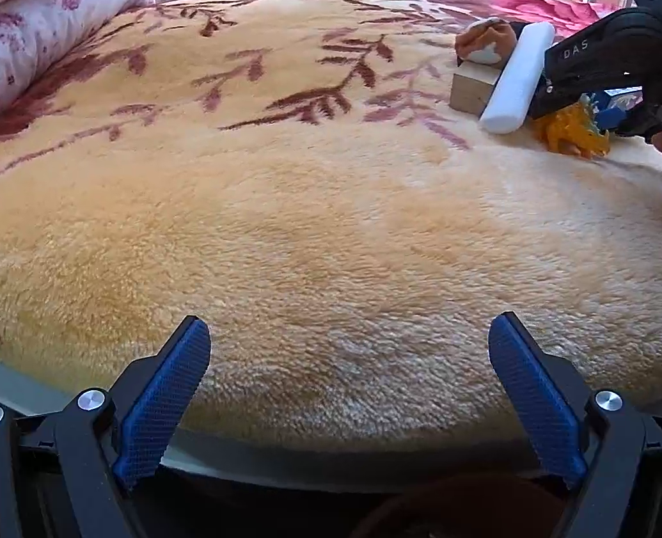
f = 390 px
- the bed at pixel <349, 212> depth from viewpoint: 16.9 cm
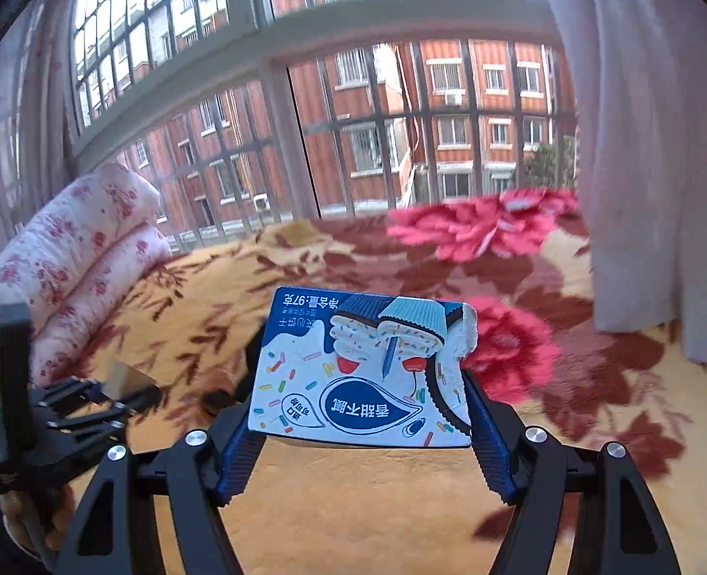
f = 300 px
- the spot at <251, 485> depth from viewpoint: 20.9 cm
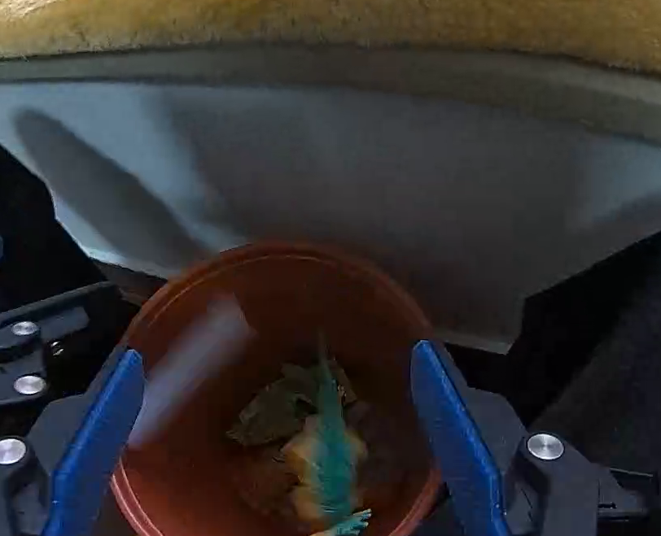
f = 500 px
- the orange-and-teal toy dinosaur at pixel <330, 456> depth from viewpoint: 45.2 cm
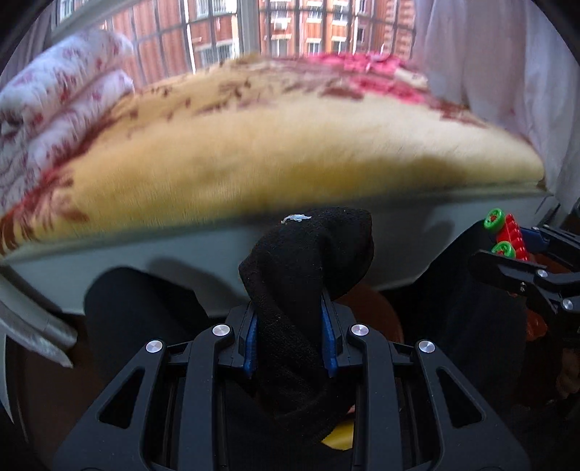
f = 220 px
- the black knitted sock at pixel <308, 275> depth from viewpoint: 9.6 cm
